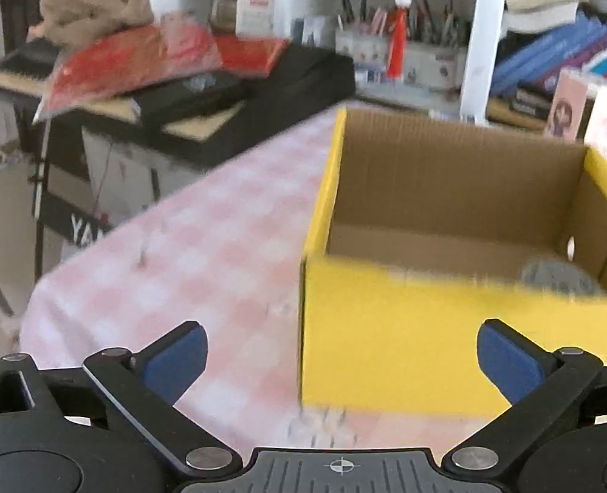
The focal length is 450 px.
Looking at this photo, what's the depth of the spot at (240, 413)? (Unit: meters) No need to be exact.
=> 0.26 m
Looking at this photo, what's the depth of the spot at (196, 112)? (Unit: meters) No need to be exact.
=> 0.60 m
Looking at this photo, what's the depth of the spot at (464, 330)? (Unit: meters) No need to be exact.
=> 0.21 m
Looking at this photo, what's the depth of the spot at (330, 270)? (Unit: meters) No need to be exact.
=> 0.20 m
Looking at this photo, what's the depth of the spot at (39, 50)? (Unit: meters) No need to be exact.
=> 0.93 m
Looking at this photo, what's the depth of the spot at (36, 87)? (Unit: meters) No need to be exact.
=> 0.76 m
